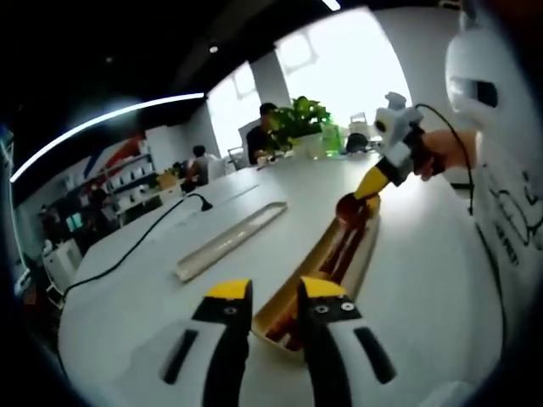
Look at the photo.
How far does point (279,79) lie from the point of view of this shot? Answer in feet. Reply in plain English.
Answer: Looks like 8.1 feet.
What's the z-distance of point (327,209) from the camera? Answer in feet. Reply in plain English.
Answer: About 1.0 feet.
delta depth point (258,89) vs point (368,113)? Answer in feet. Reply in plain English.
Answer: I'd say 2.8 feet.
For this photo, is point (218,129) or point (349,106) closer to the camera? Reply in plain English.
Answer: Point (349,106) is in front.
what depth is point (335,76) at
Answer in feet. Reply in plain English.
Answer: Close to 6.4 feet.
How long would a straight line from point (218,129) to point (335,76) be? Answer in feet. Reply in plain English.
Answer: It comes to 9.9 feet.
